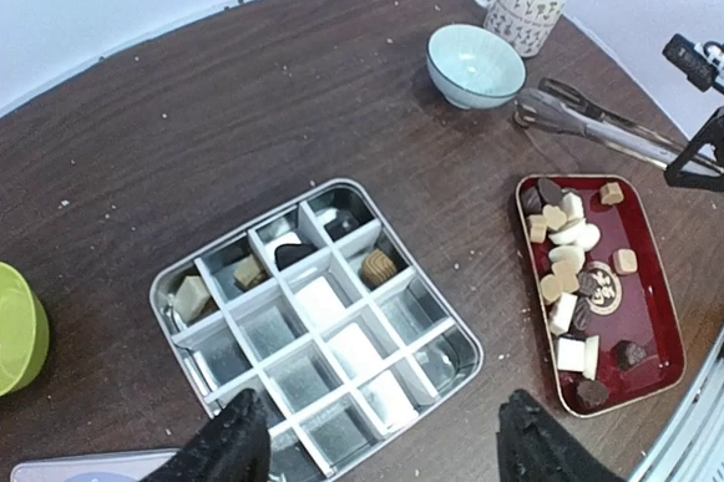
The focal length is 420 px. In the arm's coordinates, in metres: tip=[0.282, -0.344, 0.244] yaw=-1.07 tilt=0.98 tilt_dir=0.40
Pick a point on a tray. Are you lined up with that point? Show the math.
Tray: pixel (345, 394)
Where the gripper would land if lowered vertically: (337, 420)
Offset right in the image ~ 0.002 m
Offset up in the image ~ 0.017 m
Image right, in the arm's axes = (cos(yaw), sin(yaw)) = (cos(-1.07), sin(-1.07)) = (0.480, -0.877)
Image up, in the arm's axes = (-sin(yaw), cos(yaw)) = (0.877, 0.480)
Move = offset right * image right + offset up * image up = 0.002 * (0.480, -0.877) + 0.017 * (0.877, 0.480) = (0.016, 0.006) m
New position = tip + move = (0.282, -0.344) + (0.016, 0.006) = (0.298, -0.338) m
Length of the move = sqrt(0.016**2 + 0.006**2) = 0.017 m
Lined up (within 0.02 m)? 0.017 < 0.02, so yes
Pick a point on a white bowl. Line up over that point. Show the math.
White bowl: pixel (475, 67)
Where the gripper would land if lowered vertically: (337, 420)
Offset right in the image ~ 0.138 m
Offset up in the image ~ 0.366 m
Image right, in the arm's axes = (cos(yaw), sin(yaw)) = (cos(-1.07), sin(-1.07)) = (0.480, -0.877)
Image up, in the arm's axes = (-sin(yaw), cos(yaw)) = (0.877, 0.480)
Move = offset right * image right + offset up * image up = 0.138 * (0.480, -0.877) + 0.366 * (0.877, 0.480) = (0.387, 0.055) m
New position = tip + move = (0.282, -0.344) + (0.387, 0.055) = (0.669, -0.289) m
Length of the move = sqrt(0.387**2 + 0.055**2) = 0.391 m
Lined up before the move (within 0.02 m)? 0.391 >= 0.02, so no
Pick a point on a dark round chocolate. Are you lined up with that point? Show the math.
Dark round chocolate: pixel (550, 189)
Where the gripper would land if lowered vertically: (337, 420)
Offset right in the image ~ 0.200 m
Offset up in the image ~ 0.210 m
Image right, in the arm's axes = (cos(yaw), sin(yaw)) = (cos(-1.07), sin(-1.07)) = (0.480, -0.877)
Image up, in the arm's axes = (-sin(yaw), cos(yaw)) = (0.877, 0.480)
Move = offset right * image right + offset up * image up = 0.200 * (0.480, -0.877) + 0.210 * (0.877, 0.480) = (0.280, -0.075) m
New position = tip + move = (0.282, -0.344) + (0.280, -0.075) = (0.562, -0.419) m
Length of the move = sqrt(0.280**2 + (-0.075)**2) = 0.290 m
Lined up (within 0.02 m)? 0.290 >= 0.02, so no
